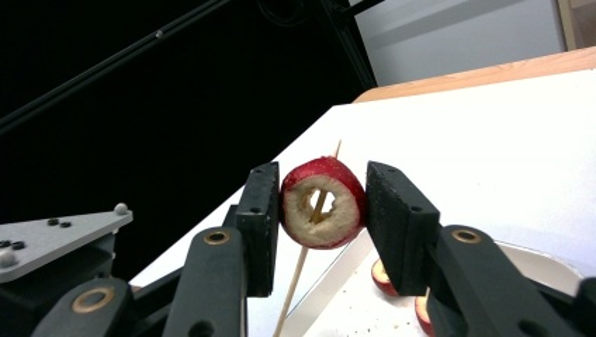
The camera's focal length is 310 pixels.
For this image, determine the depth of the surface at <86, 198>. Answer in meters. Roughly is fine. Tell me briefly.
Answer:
From the lens, the surface at <86, 198> is about 1.03 m away.
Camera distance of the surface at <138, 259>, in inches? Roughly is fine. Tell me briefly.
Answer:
From the lens, the surface at <138, 259> is about 44 in away.
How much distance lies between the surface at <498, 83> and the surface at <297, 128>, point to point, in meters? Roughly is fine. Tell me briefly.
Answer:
Taking depth into account, the surface at <498, 83> and the surface at <297, 128> are 1.01 m apart.
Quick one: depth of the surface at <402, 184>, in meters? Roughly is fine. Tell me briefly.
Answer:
The surface at <402, 184> is at a depth of 0.08 m.
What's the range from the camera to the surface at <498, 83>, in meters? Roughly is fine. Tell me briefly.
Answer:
From the viewpoint of this photo, the surface at <498, 83> is 0.36 m away.
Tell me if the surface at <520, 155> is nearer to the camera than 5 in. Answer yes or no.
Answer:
no
